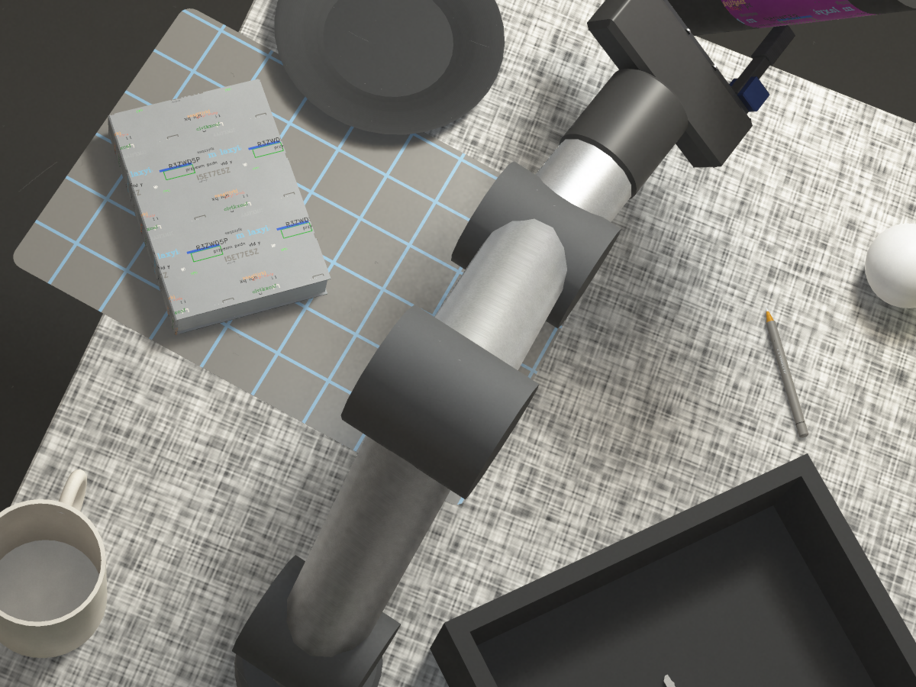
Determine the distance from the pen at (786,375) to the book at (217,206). 0.46 m
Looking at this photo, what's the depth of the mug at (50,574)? 1.47 m
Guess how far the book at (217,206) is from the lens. 1.57 m
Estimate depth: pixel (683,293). 1.63 m
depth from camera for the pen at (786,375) 1.61 m
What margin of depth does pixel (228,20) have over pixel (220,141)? 0.85 m
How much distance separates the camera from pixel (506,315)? 1.23 m
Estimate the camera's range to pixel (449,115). 1.64 m
